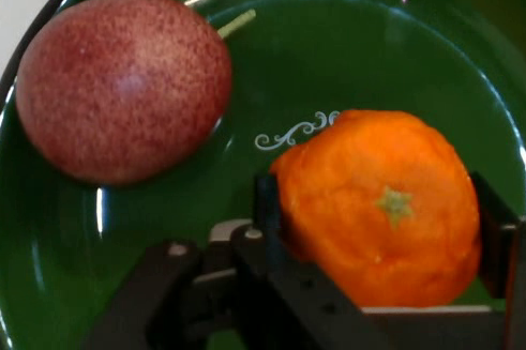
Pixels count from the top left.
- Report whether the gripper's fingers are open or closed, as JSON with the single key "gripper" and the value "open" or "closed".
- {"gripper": "open"}
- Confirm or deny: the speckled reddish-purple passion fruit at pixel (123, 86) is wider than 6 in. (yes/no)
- no
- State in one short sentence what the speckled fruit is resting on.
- The speckled fruit is on a green plate.
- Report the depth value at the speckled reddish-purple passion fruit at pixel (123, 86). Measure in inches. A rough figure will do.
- 7 in
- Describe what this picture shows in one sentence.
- A black gripper has its fingers around an orange citrus fruit, with a speckled reddish-purple fruit nearby on a shiny green plate with a white scroll design.
